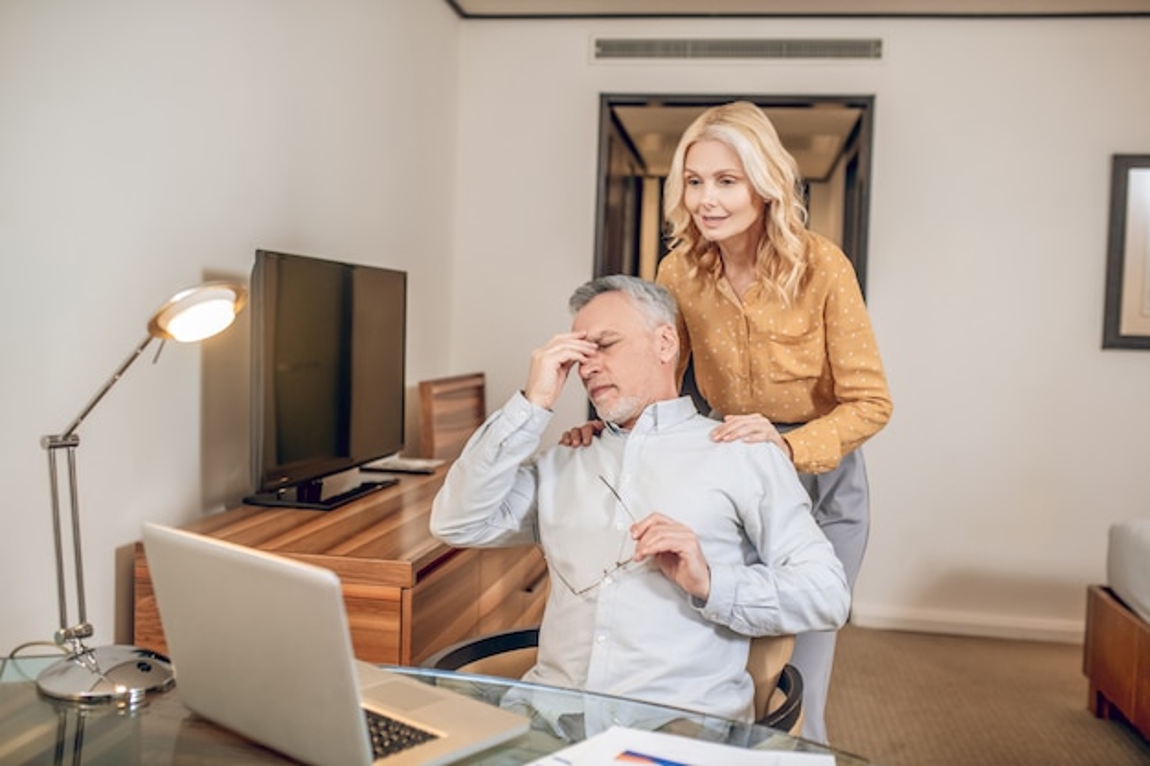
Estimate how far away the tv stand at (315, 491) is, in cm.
276.6
